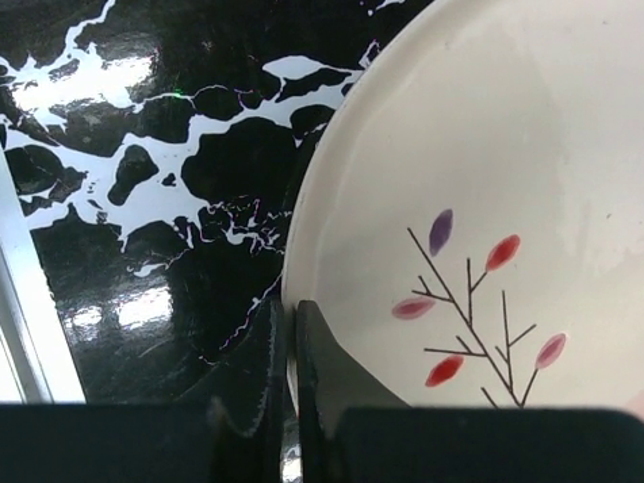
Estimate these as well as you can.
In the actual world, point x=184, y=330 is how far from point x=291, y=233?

around 0.044 m

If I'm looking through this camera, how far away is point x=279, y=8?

around 0.147 m

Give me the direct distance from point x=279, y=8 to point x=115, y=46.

around 0.046 m

